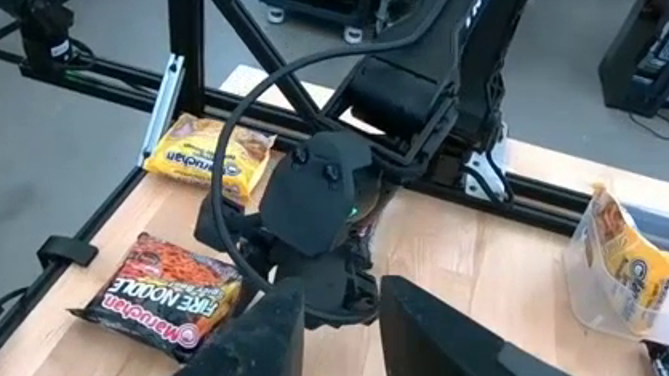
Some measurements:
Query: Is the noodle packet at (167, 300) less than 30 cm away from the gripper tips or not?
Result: no
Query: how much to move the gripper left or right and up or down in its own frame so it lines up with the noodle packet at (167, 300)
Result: left 12.8 cm / down 20.1 cm
